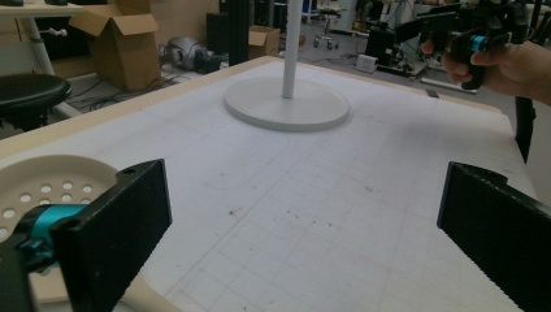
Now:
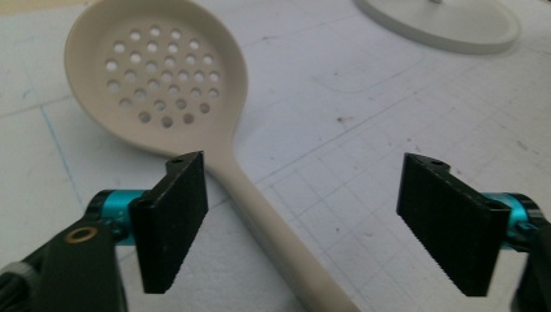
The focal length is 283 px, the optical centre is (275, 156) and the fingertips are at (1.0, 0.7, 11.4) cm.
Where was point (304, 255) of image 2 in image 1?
out of view
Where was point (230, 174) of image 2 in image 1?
[141, 296]
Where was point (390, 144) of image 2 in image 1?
[275, 220]
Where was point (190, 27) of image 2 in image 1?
[78, 176]
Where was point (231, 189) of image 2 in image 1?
[144, 309]
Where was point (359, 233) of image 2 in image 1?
[262, 304]
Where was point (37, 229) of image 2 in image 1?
out of view
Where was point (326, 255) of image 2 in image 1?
out of view
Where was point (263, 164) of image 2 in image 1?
[170, 273]
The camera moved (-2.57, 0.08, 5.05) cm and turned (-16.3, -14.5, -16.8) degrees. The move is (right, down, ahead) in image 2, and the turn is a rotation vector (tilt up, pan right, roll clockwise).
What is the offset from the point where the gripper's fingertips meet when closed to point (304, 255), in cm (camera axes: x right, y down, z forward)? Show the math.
In image 1: out of view, so can't triangulate
Estimated depth: about 14.5 cm
Right of the camera = (x - centre x) * depth / focal length = (304 - 275) * 14.5 / 283 = 1.5 cm
Down from the camera = (y - centre y) * depth / focal length = (255 - 156) * 14.5 / 283 = 5.1 cm
From the fingertips = (right, down, depth) - fingertips = (1.5, 5.1, 14.5) - (1.0, 0.7, 11.4) = (0.5, 4.4, 3.1) cm
Between the fingers? no
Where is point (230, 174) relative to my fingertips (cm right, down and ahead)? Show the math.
In image 1: (141, 296)
Lens distortion: small, but the parallax is too slight for a reliable depth
Estimated depth: about 16.9 cm
Right of the camera = (x - centre x) * depth / focal length = (230 - 275) * 16.9 / 283 = -2.7 cm
Down from the camera = (y - centre y) * depth / focal length = (174 - 156) * 16.9 / 283 = 1.1 cm
From the fingertips = (right, down, depth) - fingertips = (-2.7, 1.1, 16.9) - (1.0, 0.7, 11.4) = (-3.7, 0.4, 5.5) cm
Between the fingers? no
